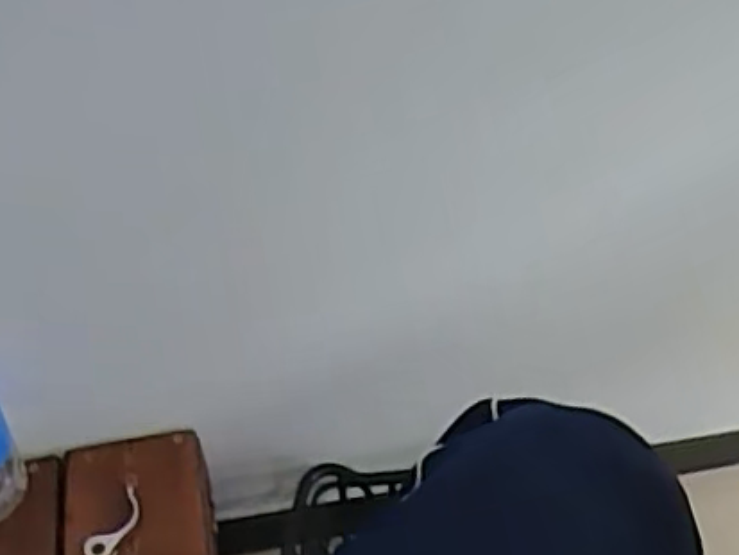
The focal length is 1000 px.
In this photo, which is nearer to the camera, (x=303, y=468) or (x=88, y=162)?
(x=88, y=162)

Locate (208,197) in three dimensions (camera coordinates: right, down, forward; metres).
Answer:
(-0.077, -0.038, 0.480)

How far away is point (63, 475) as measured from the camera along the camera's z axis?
2.359 ft

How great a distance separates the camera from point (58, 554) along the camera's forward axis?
666 millimetres

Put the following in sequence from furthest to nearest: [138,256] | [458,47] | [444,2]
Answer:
[138,256] > [458,47] > [444,2]

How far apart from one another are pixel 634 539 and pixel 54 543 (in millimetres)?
462

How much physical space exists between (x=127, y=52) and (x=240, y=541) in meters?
0.614

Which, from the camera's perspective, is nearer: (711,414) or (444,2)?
(444,2)

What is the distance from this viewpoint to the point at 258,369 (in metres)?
0.686

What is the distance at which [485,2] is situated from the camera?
37.3 centimetres

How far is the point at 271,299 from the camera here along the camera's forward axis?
1.999ft

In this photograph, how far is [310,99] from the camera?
0.392 m

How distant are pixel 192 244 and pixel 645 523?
287 mm

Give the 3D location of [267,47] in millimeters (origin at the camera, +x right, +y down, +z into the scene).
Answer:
(-32, -73, 317)

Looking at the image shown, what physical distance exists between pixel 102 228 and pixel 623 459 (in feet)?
0.927

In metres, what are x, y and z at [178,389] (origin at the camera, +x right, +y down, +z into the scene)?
(-0.134, 0.078, 0.697)

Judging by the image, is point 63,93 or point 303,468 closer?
point 63,93

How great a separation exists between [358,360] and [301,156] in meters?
0.284

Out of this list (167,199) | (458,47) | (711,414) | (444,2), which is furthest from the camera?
(711,414)

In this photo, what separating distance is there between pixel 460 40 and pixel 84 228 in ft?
0.731

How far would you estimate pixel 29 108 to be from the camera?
403 mm

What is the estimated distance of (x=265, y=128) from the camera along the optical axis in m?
0.410

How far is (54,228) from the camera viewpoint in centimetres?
51.2
